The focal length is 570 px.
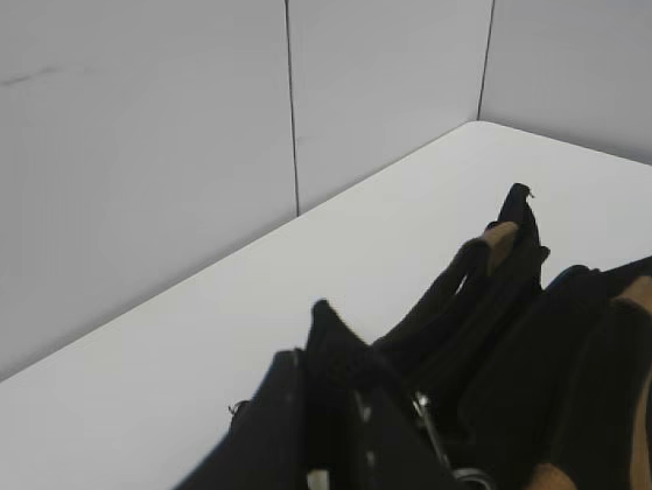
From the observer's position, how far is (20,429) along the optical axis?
1.307 ft

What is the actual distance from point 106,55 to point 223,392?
0.255 metres

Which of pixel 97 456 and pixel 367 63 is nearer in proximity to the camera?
pixel 97 456

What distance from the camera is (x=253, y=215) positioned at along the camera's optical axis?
566mm

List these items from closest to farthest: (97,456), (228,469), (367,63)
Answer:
(228,469) < (97,456) < (367,63)

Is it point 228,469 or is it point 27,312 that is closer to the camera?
point 228,469

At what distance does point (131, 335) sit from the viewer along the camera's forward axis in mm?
474

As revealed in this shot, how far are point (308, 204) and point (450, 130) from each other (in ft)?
0.838

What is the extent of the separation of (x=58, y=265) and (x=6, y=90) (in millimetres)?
138

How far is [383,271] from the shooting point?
1.743 feet

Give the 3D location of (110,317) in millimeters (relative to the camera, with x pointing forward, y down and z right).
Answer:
(493, 63, -187)

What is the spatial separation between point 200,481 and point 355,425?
0.025m

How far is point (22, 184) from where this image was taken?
394mm

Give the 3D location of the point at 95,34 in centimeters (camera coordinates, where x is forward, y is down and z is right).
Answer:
(38.4, -14.2, -15.6)

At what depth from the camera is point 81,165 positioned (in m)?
0.418

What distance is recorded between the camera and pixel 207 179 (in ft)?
1.658

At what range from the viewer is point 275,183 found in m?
0.571

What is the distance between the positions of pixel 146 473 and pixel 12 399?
127 millimetres

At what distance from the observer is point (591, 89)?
2.263ft

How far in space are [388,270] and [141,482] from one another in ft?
0.896

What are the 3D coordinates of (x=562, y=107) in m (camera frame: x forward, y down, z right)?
(0.722, -0.170, 0.293)

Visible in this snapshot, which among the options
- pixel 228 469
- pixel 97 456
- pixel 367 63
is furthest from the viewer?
pixel 367 63

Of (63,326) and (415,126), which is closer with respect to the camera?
(63,326)
